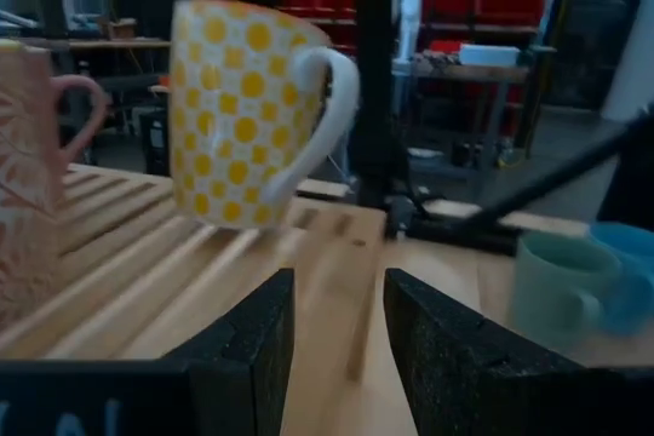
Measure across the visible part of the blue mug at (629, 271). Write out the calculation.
True size ≈ 12.0 cm
Edge pixels: (615, 332), (640, 230)
Size in the image = √((640 − 615)² + (332 − 230)²) = 105 px
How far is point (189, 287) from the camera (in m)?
0.187
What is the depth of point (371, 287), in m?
0.222
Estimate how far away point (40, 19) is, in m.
3.451
